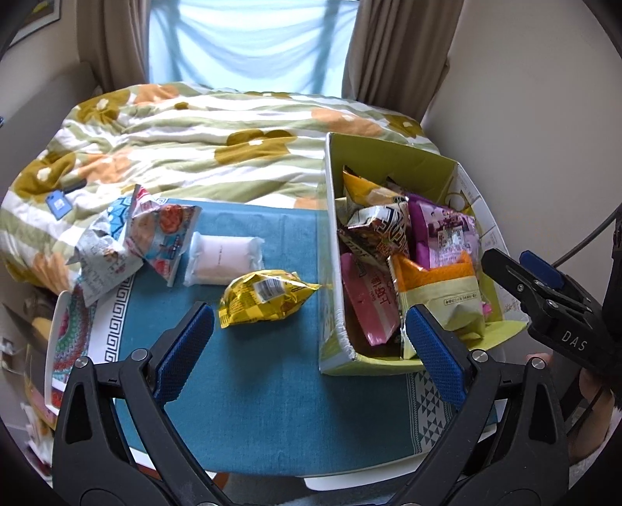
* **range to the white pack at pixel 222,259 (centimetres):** 29.3
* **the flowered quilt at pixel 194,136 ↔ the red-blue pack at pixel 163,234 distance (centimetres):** 66.6
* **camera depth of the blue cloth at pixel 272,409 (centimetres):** 22.1
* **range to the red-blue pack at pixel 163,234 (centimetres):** 27.7
